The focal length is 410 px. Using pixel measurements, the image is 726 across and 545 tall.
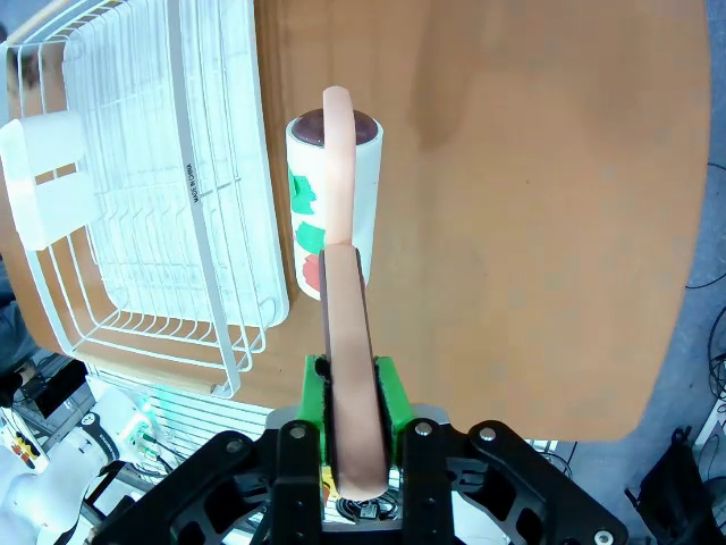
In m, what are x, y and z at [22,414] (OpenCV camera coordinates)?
(-1.780, 0.701, 1.525)

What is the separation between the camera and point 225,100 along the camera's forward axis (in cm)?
37.4

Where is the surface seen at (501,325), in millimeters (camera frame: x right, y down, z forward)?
(144, 47, 415)

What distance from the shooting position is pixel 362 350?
144 mm

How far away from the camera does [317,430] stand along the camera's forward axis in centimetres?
10.8

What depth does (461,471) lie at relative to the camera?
0.10 m

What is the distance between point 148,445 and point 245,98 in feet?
2.76

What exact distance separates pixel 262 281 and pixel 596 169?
1.188 ft

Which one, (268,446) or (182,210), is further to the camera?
(182,210)

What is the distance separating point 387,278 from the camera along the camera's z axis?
0.43m

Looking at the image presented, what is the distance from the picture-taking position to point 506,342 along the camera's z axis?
0.42 m

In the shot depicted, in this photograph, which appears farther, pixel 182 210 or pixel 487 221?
pixel 182 210

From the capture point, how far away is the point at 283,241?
0.44 metres

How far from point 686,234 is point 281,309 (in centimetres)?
44.3

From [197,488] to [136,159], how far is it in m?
0.47

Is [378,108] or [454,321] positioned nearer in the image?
[378,108]

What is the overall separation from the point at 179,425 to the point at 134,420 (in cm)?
12.7

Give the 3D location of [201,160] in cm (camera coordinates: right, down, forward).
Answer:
(-17.5, -12.8, 40.9)

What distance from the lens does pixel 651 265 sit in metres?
0.34

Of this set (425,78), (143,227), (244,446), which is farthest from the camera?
(143,227)

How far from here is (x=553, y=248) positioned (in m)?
0.37

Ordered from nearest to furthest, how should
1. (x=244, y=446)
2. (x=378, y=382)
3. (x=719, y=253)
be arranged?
(x=244, y=446), (x=378, y=382), (x=719, y=253)

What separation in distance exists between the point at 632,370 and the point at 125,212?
2.165 ft
